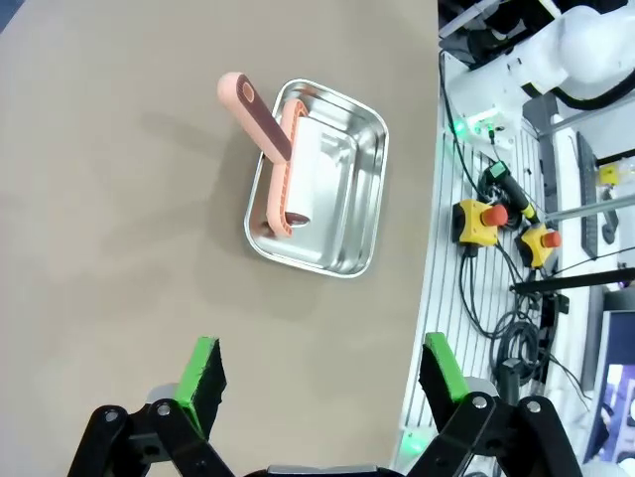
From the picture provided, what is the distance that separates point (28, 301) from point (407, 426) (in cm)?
59.1

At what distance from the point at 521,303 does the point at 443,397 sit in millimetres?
759

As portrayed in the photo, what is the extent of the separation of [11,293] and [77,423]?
0.134 m

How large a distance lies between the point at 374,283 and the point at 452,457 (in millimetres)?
333

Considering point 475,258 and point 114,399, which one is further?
point 475,258

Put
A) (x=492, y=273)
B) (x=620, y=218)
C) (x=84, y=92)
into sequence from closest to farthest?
(x=84, y=92) < (x=492, y=273) < (x=620, y=218)

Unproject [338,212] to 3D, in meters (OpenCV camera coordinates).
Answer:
(0.025, -0.035, 0.392)

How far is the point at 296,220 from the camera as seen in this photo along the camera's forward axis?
33.9 cm

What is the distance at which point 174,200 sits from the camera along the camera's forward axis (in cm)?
32.2

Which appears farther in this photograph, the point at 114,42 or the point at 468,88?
the point at 468,88

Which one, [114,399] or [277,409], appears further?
[277,409]

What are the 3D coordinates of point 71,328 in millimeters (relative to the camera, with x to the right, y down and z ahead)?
(-219, 75, 265)

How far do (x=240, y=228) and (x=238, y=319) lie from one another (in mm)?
88

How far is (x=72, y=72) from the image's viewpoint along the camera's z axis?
0.286 meters

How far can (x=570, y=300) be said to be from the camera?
78.0cm

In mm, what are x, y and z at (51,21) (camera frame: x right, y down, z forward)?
(-304, -256, 273)

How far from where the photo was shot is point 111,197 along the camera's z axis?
0.296 meters

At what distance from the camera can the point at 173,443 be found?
0.078 m

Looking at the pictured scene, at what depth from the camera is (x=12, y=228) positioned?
0.817 feet

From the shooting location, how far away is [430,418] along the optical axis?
0.589 meters

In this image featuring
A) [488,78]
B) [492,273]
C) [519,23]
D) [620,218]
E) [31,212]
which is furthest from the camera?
[519,23]

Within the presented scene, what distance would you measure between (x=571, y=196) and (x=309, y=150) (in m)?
0.903

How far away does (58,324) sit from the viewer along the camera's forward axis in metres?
0.260
